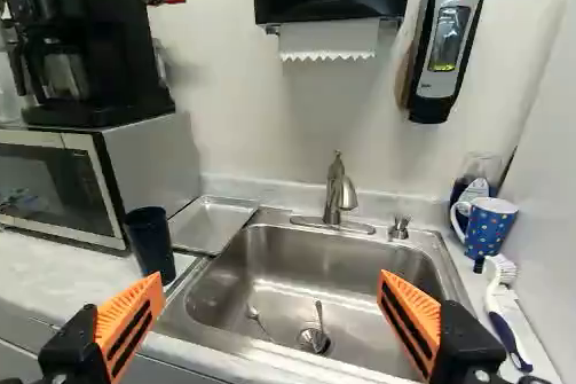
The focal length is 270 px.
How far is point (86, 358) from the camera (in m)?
0.109
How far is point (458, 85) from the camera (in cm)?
61.4
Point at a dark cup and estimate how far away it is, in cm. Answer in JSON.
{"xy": [147, 225], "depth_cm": 54.3}
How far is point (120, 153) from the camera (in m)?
0.630
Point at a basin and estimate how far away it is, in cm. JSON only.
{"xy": [278, 267], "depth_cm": 90.6}
